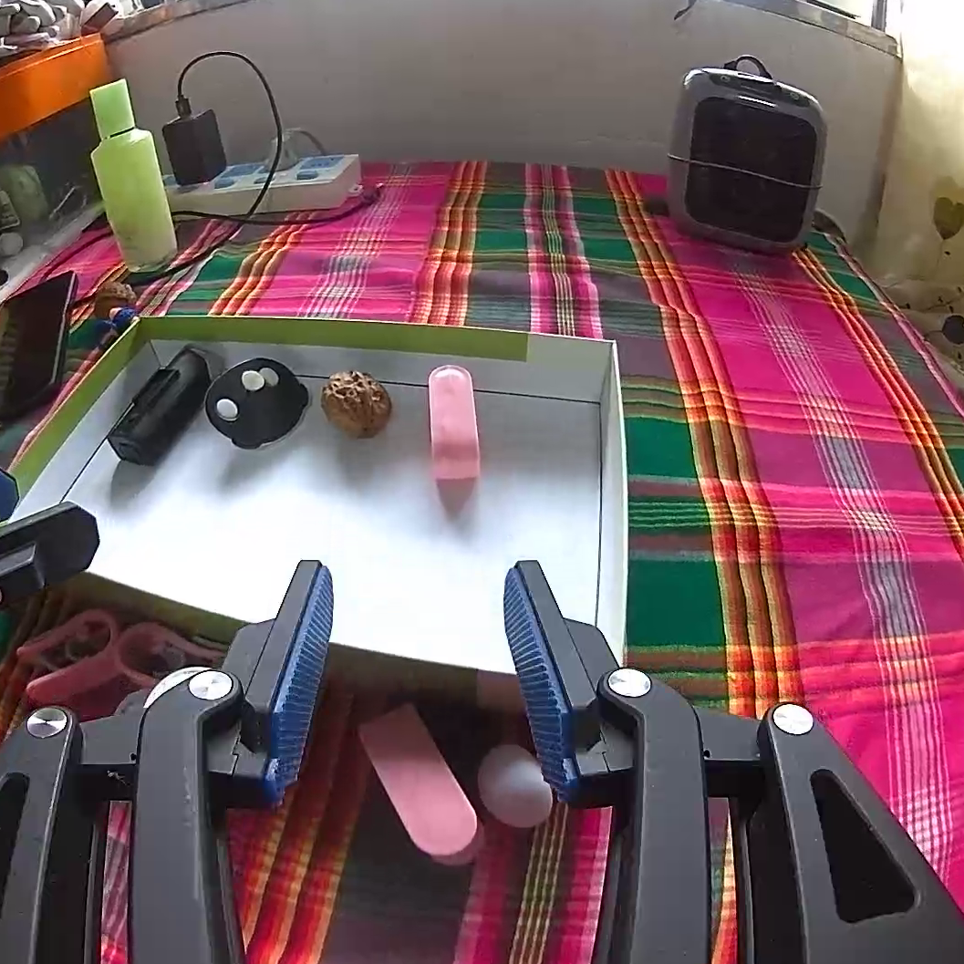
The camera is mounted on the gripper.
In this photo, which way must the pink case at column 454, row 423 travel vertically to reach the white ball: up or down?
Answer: down
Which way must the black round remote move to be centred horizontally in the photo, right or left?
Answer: right
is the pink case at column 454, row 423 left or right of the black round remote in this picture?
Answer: right
